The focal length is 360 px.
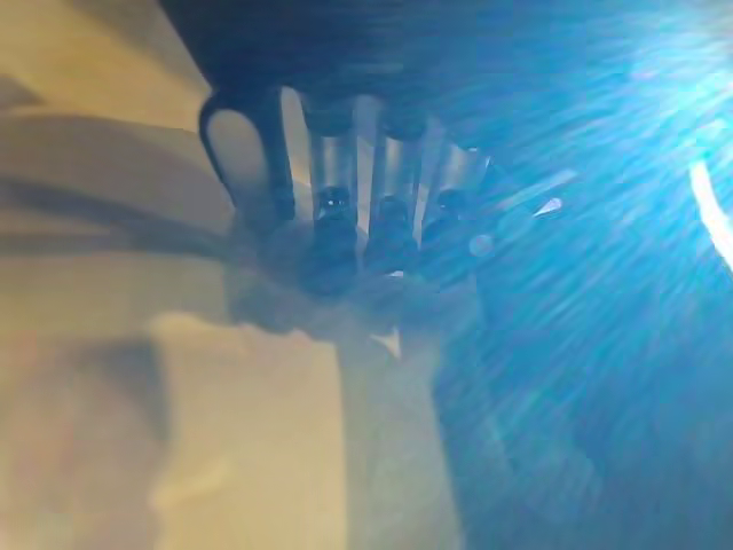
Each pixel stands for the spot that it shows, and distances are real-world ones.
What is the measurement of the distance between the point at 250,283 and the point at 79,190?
38 mm

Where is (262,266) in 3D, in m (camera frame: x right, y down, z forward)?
(-0.026, -0.007, 0.083)

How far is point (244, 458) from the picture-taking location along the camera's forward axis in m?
0.07

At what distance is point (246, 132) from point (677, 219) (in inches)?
4.87

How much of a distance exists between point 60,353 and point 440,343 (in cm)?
7.4

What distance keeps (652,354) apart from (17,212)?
0.471 feet

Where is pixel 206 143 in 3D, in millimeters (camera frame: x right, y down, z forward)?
(-38, -35, 81)

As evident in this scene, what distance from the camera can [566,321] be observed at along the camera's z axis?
0.09 meters

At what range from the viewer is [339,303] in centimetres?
8.5

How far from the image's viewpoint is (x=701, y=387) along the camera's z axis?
0.09m

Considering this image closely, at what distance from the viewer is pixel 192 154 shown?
0.267ft

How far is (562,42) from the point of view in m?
0.11

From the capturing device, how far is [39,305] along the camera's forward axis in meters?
0.06

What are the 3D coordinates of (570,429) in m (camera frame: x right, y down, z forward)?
(0.043, 0.029, 0.077)

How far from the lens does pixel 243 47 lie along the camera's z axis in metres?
0.08

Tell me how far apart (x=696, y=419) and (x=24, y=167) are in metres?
0.16

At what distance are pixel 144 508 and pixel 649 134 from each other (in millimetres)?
158

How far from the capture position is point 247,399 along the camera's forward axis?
0.07 m
